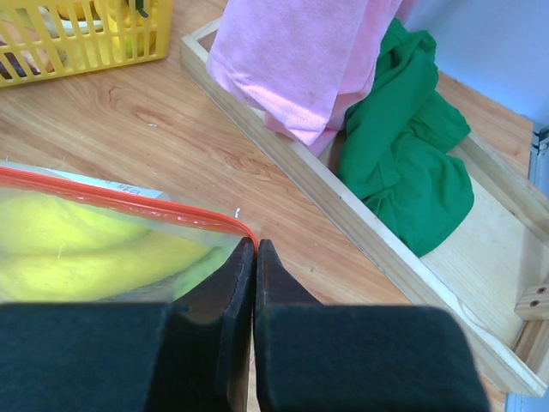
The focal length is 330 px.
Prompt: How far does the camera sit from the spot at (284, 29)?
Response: Around 7.0 in.

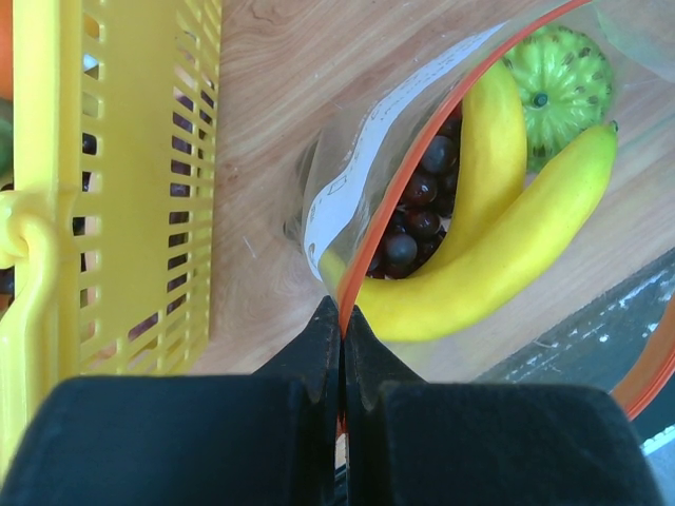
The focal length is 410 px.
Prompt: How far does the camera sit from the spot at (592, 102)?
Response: Around 7.8 in.

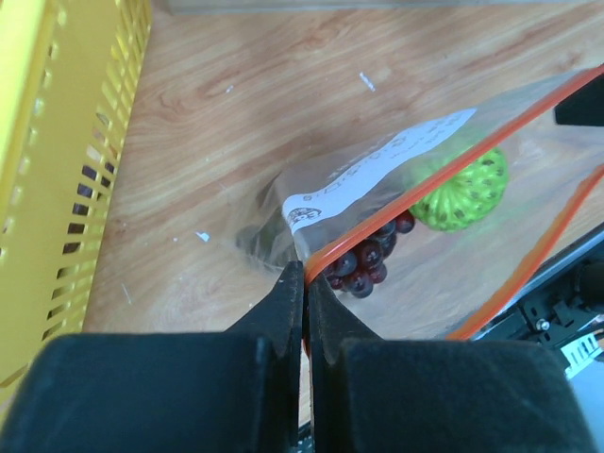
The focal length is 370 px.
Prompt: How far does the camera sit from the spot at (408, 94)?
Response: Around 17.0 in.

